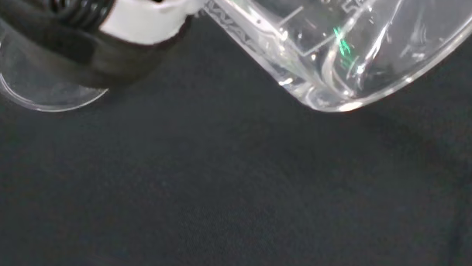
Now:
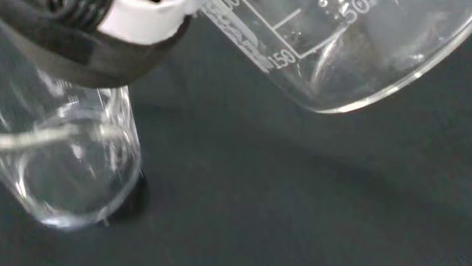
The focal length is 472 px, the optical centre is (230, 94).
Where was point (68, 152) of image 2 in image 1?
hidden
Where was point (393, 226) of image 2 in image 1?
[377, 154]
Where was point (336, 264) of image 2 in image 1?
[317, 183]
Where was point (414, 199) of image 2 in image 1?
[400, 130]
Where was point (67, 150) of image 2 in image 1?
hidden
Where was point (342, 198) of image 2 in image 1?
[329, 121]
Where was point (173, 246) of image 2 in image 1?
[152, 149]
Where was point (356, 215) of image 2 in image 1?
[341, 139]
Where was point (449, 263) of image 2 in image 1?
[429, 194]
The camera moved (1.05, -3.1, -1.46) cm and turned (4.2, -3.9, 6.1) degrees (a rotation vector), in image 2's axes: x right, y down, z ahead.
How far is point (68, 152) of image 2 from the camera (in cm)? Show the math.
In image 1: hidden, so can't triangulate
Depth by eye ~ 26.1 cm
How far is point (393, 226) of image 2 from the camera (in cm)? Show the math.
In image 1: (377, 154)
Lens distortion: small
With the camera's turn undone = (377, 154) rotated by (-4.2, 3.9, -6.1) degrees = (423, 173)
Shift in y = 173 - 226 = -53 px
Pixels from centre = 173 - 94 = 79 px
Depth = (focal length * move down - pixels from centre * move ahead) / shift = (472 * (-3.1) - 79 * (-1.46)) / (-53) = (-1463.2 - (-115.34)) / (-53) = -1347.86 / (-53) = 25.4 cm
